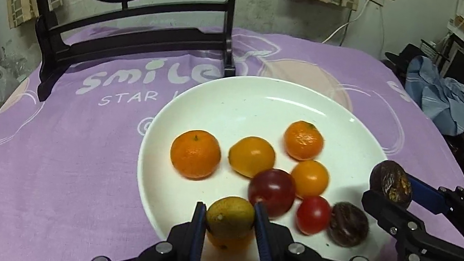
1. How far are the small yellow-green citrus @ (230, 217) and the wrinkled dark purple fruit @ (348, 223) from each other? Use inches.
~4 inches
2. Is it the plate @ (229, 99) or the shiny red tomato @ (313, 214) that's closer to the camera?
The shiny red tomato
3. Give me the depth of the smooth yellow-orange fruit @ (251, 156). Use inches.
~7 inches
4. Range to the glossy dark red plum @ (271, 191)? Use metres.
~0.15 metres
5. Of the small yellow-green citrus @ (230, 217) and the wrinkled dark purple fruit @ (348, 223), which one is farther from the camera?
The wrinkled dark purple fruit
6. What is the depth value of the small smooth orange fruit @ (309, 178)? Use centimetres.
~17 centimetres
